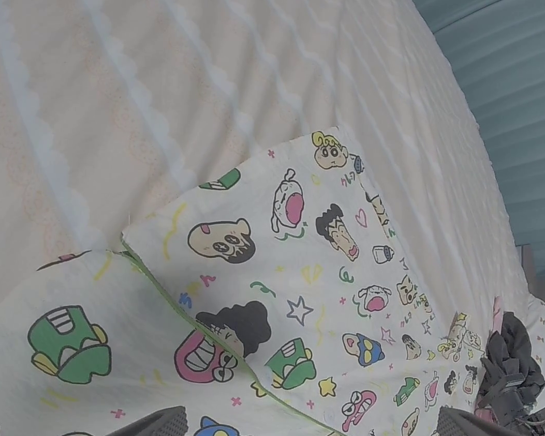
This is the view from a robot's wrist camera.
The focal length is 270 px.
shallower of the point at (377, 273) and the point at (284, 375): point at (284, 375)
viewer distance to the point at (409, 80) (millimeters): 511
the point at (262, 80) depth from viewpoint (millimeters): 270
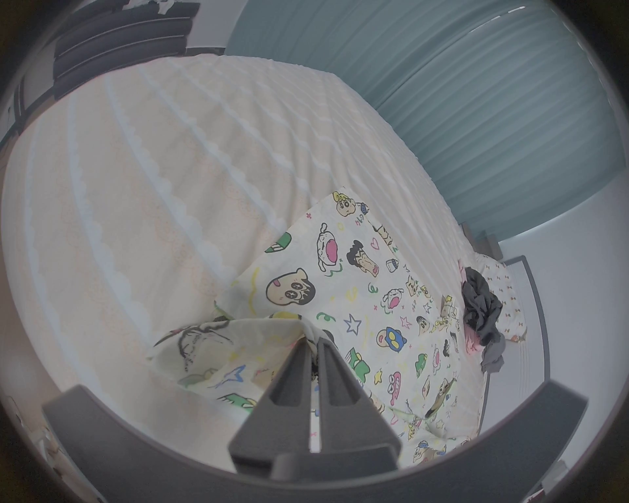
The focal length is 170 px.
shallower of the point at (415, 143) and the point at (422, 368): point at (422, 368)
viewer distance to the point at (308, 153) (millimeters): 260
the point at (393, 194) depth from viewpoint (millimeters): 402
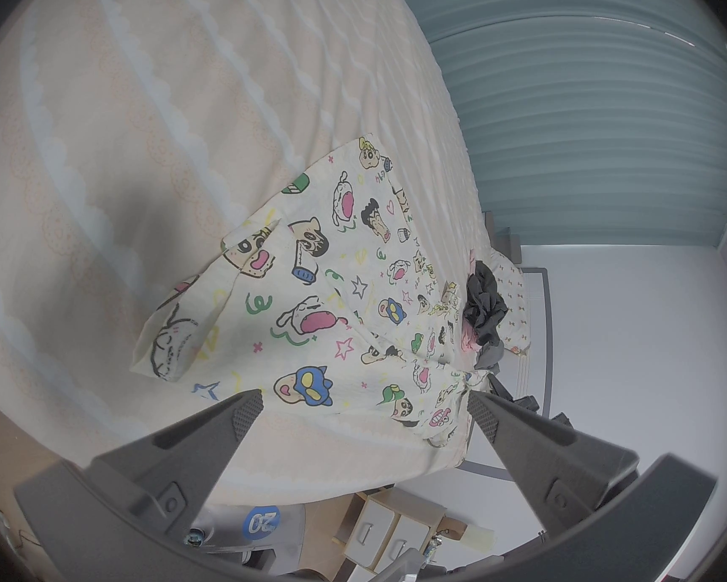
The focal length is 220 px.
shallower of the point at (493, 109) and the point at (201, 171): point at (201, 171)
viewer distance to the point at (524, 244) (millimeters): 1682
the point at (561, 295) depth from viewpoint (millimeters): 1234
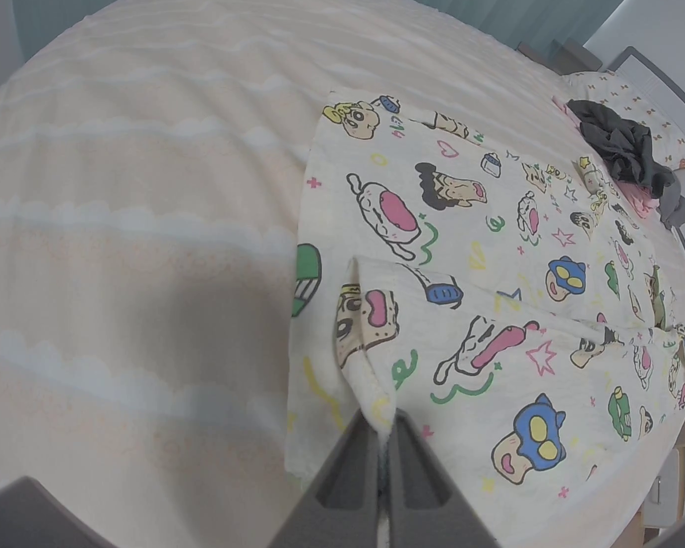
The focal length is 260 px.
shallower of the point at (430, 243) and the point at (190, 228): point at (190, 228)
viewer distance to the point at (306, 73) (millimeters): 197
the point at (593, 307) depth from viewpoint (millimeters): 161
